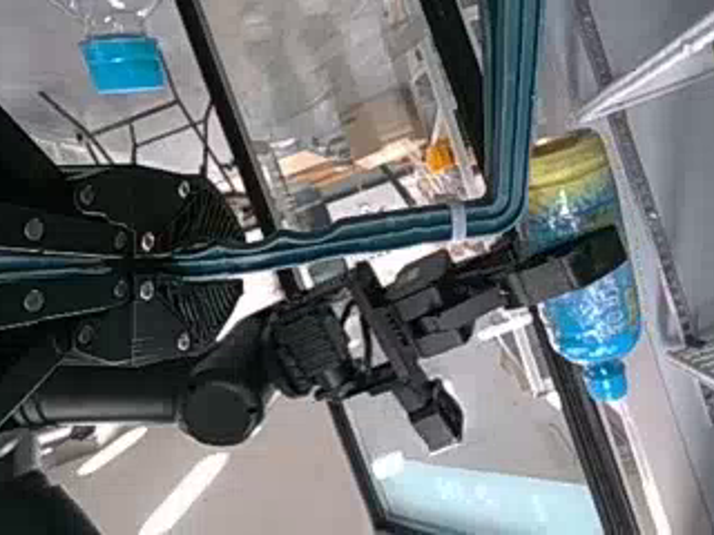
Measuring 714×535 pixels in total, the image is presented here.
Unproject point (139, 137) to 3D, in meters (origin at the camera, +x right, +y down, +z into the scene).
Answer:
(-1.216, -0.737, 2.811)

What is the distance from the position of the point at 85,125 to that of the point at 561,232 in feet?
10.151

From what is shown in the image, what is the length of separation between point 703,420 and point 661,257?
199mm

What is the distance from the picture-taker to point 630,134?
0.504 m

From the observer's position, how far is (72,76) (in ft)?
7.779

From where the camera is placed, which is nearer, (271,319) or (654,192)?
(271,319)

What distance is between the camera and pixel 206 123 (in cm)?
275.9

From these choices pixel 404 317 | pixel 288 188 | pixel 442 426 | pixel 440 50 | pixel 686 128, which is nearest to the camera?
pixel 404 317

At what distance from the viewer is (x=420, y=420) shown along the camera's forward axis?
1.339 feet

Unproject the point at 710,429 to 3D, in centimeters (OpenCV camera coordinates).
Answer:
(40.8, 18.7, 52.4)

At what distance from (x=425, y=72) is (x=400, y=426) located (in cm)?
58.6

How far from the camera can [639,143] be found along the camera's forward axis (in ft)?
1.655

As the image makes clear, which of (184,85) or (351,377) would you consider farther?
(184,85)

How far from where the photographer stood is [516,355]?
2.079 feet

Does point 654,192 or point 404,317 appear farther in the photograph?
point 654,192

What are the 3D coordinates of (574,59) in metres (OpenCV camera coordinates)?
(0.238, -0.229, 0.509)

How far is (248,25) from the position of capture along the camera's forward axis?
87.1cm

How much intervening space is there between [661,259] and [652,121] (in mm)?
153

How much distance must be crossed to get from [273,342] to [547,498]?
1.578 feet

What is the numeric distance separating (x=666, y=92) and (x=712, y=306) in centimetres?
24.4

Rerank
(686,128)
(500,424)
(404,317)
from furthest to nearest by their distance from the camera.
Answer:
(500,424), (686,128), (404,317)

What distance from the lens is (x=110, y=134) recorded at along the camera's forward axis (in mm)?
2777

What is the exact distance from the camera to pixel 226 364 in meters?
0.414
